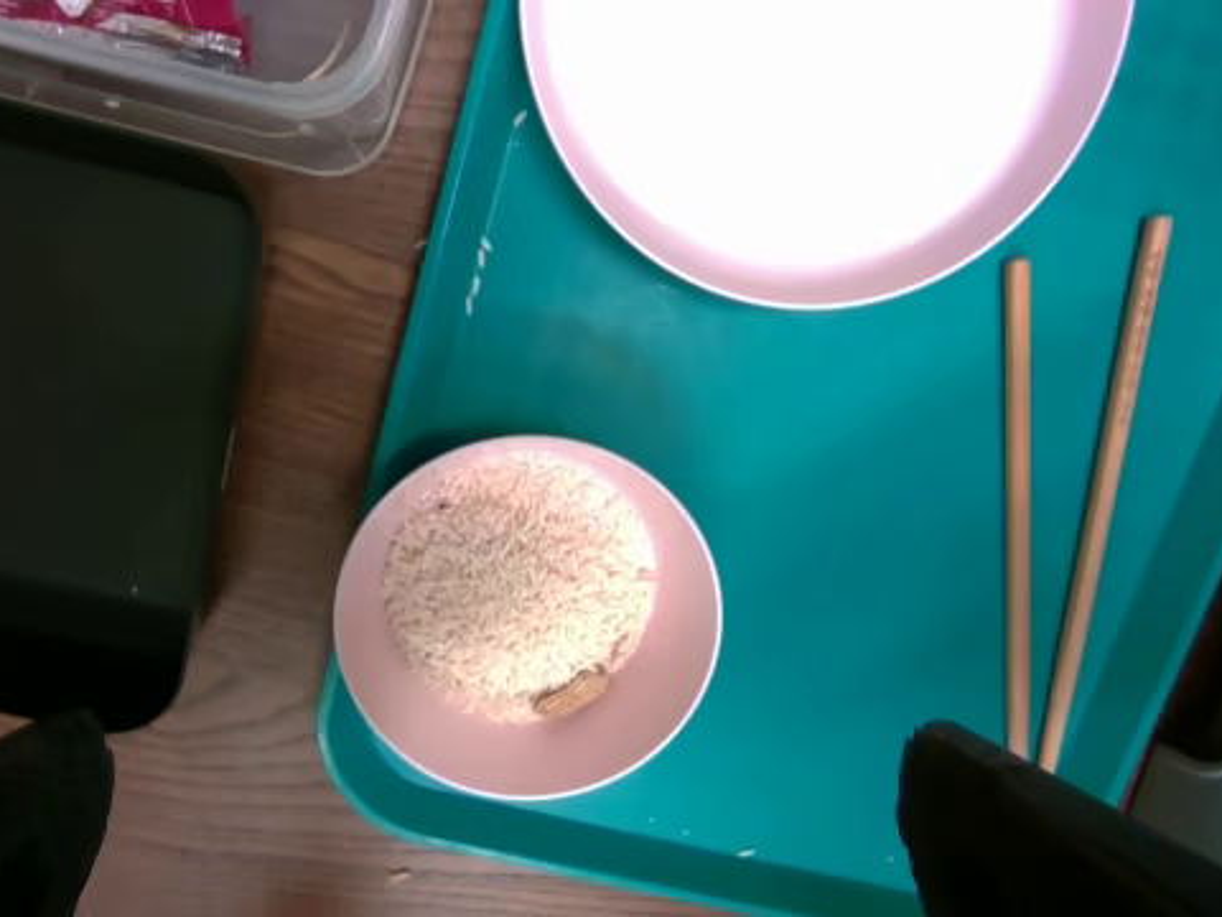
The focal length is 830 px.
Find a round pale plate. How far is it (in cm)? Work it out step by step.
Pixel: (815, 143)
Opposite edges: (561, 154), (1075, 154)
Apparent size = 1075 - 561 = 514 px
Actual size ≈ 16.3 cm
Distance = focal length · actual size / apparent size = 830 · 16.3 / 514 = 26.3 cm
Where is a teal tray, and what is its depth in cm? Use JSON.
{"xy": [815, 421], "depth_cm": 29.3}
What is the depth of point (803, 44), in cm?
26.6
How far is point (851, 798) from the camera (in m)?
0.33
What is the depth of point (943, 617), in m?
0.31
